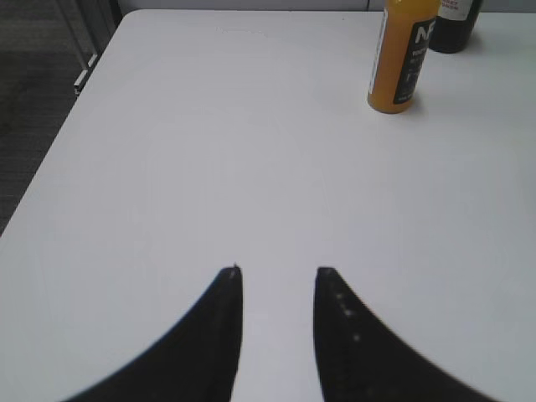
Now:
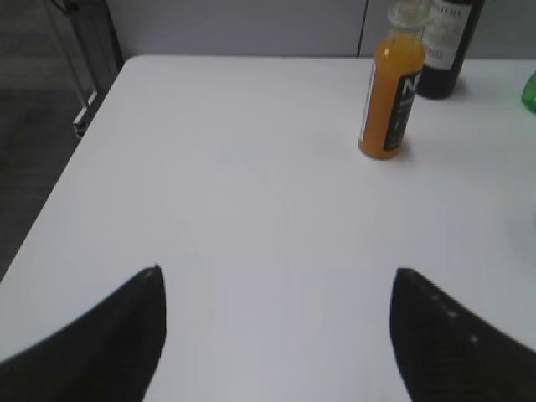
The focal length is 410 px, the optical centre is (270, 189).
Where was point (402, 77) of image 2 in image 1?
[415, 24]
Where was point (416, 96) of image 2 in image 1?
[428, 50]
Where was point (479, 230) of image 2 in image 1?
[490, 186]
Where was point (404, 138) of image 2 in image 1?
[416, 92]
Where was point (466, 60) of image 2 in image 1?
[480, 13]
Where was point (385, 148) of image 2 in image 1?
[395, 102]
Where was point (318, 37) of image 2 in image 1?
out of view
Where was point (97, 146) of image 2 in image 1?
[97, 101]
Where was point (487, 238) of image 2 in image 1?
[497, 193]
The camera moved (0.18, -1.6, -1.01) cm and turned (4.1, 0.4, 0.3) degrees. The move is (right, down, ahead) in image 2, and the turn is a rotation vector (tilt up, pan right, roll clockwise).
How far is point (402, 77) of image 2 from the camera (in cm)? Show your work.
In image 1: (415, 24)
Lens distortion: small
Corrected for the turn = (415, 24) rotated by (-4.1, -0.4, -0.3) degrees = (407, 57)
Shift in y = 57 − 77 = -20 px
Pixels from centre = 57 − 189 = -132 px
Depth = (focal length × move down − pixels from centre × move ahead) / shift = (410 × (-1.6) − (-132) × (-1.01)) / (-20) = (-656 − 133.32) / (-20) = -789.32 / (-20) = 39.5 cm
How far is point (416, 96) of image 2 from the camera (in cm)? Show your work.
In image 1: (428, 50)
Lens distortion: small
Corrected for the turn = (428, 50) rotated by (-4.1, -0.4, -0.3) degrees = (421, 82)
Shift in y = 82 − 96 = -14 px
Pixels from centre = 82 − 189 = -107 px
Depth = (focal length × move down − pixels from centre × move ahead) / shift = (410 × (-1.6) − (-107) × (-1.01)) / (-14) = (-656 − 108.07) / (-14) = -764.07 / (-14) = 54.6 cm
